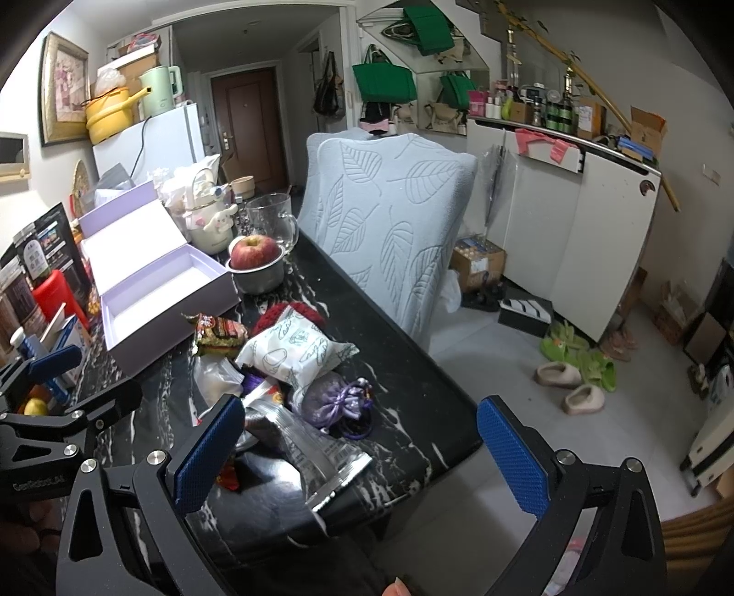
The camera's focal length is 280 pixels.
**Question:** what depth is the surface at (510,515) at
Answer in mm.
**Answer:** 648

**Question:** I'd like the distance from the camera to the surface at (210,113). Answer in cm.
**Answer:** 259.5

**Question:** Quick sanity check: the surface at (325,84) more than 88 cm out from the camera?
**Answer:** Yes

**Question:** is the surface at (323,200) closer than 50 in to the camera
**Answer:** Yes

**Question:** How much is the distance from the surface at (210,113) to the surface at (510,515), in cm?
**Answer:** 450.0

